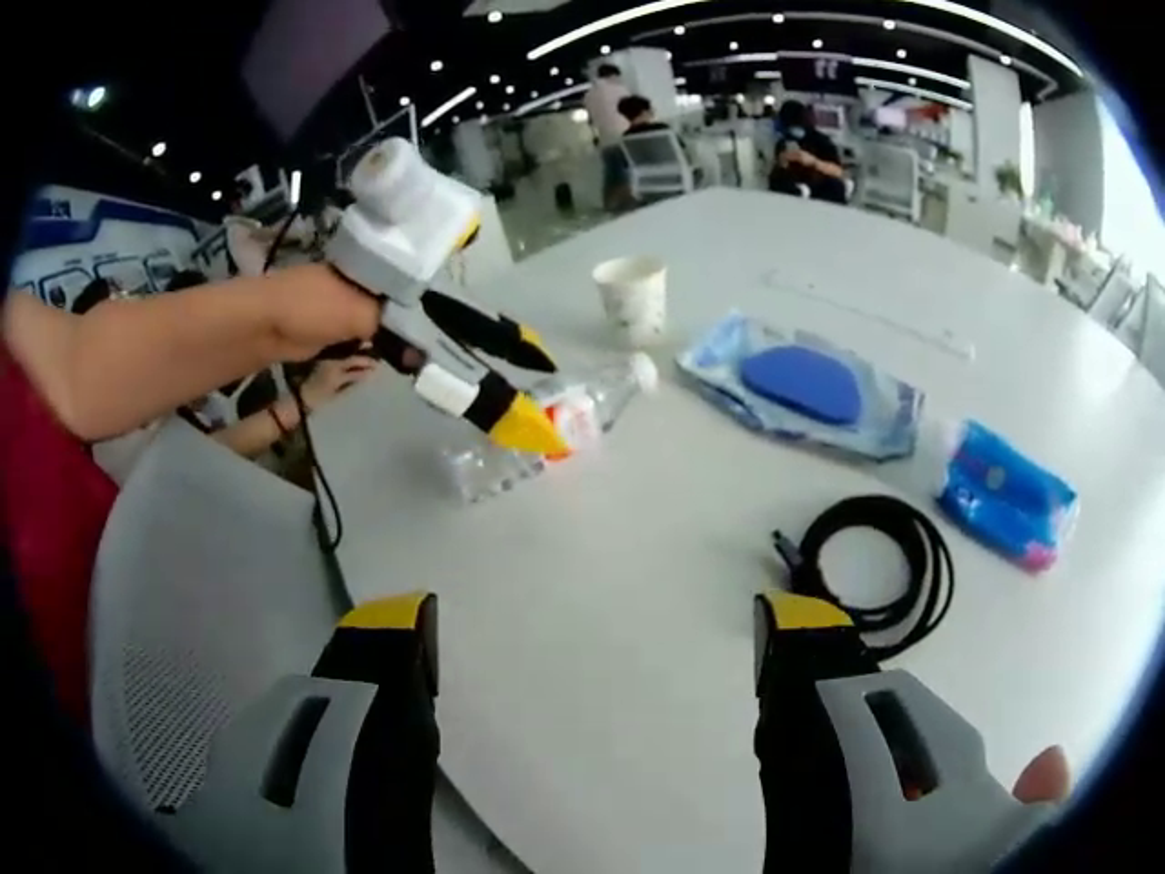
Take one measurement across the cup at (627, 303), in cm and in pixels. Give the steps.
True size ≈ 5.9 cm
Opposite edges: (603, 303), (665, 303)
Size in the image = 665 − 603 = 62 px
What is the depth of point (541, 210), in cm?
406.0
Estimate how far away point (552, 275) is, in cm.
59.6
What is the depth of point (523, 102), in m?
3.29
